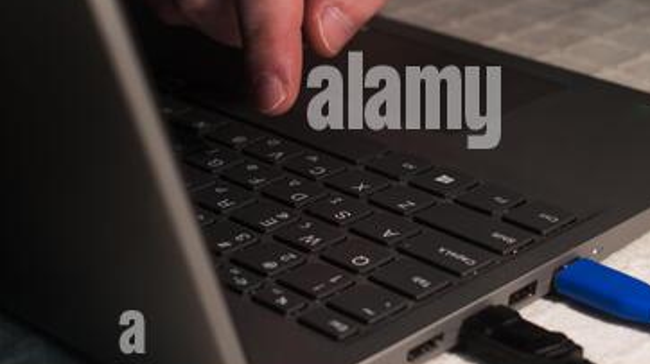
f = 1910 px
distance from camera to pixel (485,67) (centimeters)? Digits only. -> 76.4
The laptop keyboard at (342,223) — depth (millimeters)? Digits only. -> 611
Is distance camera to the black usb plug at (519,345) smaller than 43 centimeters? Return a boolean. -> False
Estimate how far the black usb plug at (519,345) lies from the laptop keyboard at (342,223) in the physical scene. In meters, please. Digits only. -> 0.078
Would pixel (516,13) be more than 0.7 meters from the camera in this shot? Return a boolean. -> True
